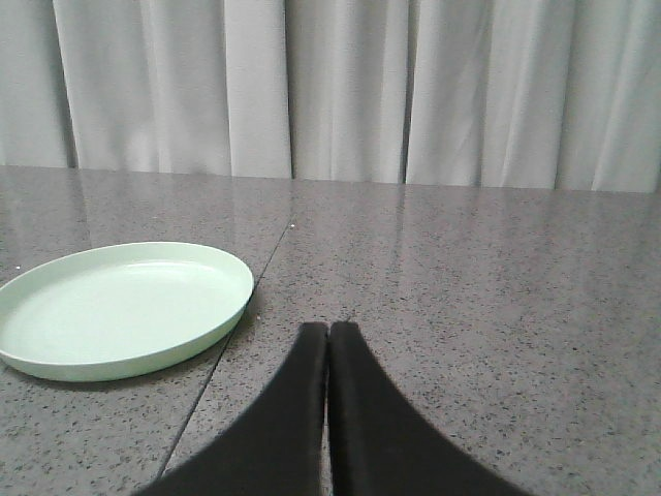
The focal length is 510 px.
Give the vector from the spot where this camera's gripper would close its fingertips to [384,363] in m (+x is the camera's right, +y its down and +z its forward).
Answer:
(0.034, 0.054, 0.202)

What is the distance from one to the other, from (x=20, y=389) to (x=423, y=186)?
55.9cm

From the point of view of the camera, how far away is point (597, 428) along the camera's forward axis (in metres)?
0.273

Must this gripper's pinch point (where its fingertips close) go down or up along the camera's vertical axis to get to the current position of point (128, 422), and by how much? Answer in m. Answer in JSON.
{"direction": "down", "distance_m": 0.071}

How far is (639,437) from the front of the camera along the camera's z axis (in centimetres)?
26.6

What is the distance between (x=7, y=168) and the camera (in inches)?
31.48

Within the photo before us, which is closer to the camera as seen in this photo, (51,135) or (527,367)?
(527,367)

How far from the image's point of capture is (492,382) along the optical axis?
306 millimetres

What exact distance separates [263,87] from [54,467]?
0.572 m

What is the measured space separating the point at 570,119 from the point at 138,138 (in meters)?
0.631

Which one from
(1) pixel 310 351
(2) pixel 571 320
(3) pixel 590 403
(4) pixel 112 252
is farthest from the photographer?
(4) pixel 112 252

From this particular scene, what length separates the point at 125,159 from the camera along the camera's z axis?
2.592ft

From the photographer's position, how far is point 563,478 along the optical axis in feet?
0.792

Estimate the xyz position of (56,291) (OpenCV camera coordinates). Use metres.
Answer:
(-0.218, 0.048, 0.409)

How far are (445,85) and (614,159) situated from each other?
25.6 centimetres

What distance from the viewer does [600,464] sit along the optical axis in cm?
25.0

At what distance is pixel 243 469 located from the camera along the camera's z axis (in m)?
0.062

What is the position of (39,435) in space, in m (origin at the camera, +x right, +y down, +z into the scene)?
(-0.149, 0.105, 0.262)

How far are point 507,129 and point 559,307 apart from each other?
38.4cm

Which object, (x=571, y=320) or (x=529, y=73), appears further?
(x=529, y=73)

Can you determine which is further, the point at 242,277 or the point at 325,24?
the point at 325,24

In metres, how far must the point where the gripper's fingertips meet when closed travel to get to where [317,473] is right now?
0.059

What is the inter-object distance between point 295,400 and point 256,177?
0.706m

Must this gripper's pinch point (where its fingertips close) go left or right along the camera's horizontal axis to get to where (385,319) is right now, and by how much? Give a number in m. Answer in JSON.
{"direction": "right", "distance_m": 0.041}

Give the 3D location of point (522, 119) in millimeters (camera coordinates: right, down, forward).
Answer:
(262, -153, 700)

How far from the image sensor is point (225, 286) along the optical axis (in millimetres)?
414

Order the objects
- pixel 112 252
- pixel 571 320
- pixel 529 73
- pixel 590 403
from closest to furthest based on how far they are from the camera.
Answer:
1. pixel 590 403
2. pixel 571 320
3. pixel 112 252
4. pixel 529 73
